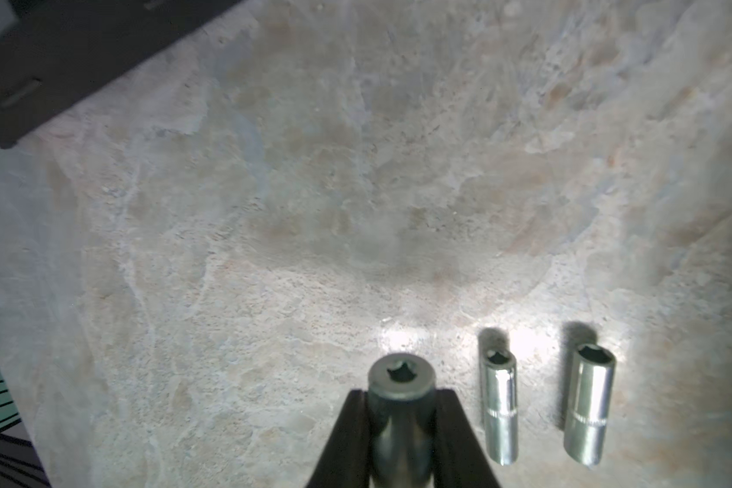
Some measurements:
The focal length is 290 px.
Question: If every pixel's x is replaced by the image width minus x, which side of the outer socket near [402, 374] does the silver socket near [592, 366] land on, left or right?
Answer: Left

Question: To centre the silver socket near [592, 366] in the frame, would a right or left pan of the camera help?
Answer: Right

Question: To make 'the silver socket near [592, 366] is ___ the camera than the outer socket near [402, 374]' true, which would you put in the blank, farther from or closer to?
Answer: Farther from

